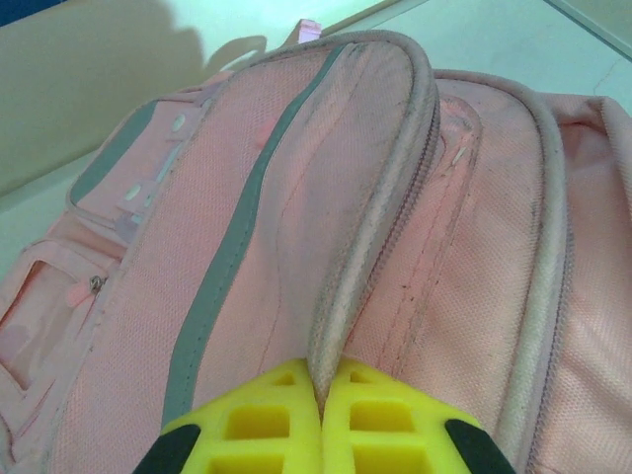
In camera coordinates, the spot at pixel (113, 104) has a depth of 40.7cm.
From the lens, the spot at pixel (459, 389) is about 9.4cm away.
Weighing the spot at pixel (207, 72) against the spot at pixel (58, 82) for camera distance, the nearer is the spot at pixel (58, 82).
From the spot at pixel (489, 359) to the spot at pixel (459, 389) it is 1.0cm.
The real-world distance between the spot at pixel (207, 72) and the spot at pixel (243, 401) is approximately 44.3cm.
